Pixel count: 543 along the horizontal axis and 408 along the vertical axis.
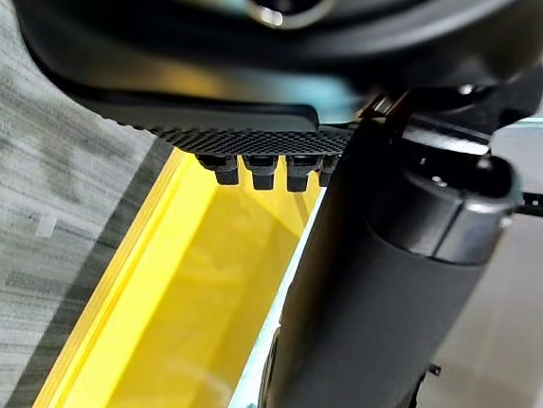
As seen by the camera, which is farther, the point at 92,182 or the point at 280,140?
the point at 92,182

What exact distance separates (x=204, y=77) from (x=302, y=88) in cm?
1.8

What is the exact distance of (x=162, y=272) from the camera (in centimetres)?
54.6

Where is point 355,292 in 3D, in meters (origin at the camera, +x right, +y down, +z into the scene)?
(0.019, 0.020, 0.062)

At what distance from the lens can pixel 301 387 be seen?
0.268 feet

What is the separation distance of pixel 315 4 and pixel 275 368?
9.6 cm

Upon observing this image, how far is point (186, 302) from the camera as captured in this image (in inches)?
23.83

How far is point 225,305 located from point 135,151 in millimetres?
411

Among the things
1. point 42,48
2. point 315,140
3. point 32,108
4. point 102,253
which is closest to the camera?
point 42,48

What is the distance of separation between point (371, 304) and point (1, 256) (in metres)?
0.681

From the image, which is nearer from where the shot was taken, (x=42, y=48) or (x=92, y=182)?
(x=42, y=48)

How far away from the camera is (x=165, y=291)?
1.832 ft

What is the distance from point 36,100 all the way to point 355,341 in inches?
25.32

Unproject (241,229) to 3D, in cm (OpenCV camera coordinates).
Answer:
(-7.1, 5.9, 66.9)

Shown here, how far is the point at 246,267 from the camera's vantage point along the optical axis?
718mm

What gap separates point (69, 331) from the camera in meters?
0.632

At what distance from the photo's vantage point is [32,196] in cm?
53.3

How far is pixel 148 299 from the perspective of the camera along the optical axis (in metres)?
0.536

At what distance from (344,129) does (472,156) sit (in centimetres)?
3.1

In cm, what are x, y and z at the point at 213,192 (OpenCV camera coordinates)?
(-11.9, -2.4, 59.1)

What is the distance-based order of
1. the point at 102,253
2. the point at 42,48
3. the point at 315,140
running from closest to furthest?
the point at 42,48 → the point at 315,140 → the point at 102,253

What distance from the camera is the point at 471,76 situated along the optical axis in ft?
0.151

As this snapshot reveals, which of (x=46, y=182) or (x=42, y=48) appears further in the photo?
(x=46, y=182)
